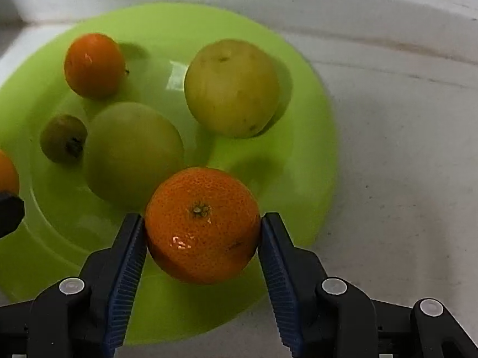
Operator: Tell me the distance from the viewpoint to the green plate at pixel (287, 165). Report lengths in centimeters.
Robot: 16.6 centimeters
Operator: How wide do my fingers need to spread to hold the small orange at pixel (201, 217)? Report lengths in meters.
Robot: 0.038 meters
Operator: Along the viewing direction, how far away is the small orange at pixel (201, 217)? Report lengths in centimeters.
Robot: 10.5 centimeters
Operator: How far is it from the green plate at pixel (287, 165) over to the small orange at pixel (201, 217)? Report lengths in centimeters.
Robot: 7.5 centimeters
